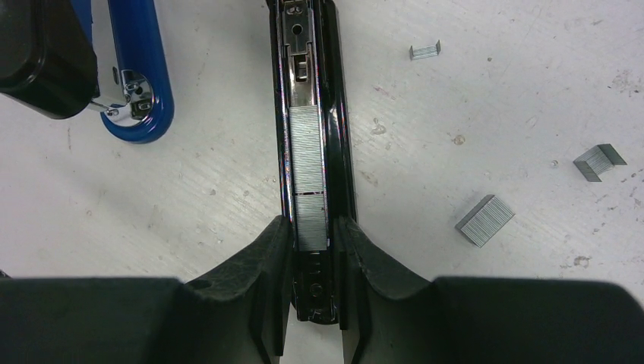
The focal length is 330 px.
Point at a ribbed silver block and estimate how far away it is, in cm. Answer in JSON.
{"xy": [490, 215], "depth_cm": 14.5}
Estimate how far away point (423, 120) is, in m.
0.154
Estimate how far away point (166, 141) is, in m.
0.170
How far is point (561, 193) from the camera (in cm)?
14.8
